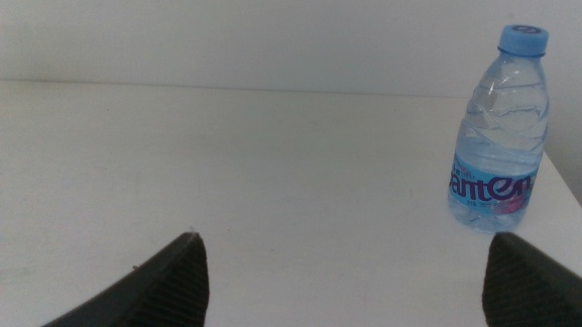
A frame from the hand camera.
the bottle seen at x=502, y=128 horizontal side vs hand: right
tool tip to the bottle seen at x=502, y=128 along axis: 23.1 centimetres
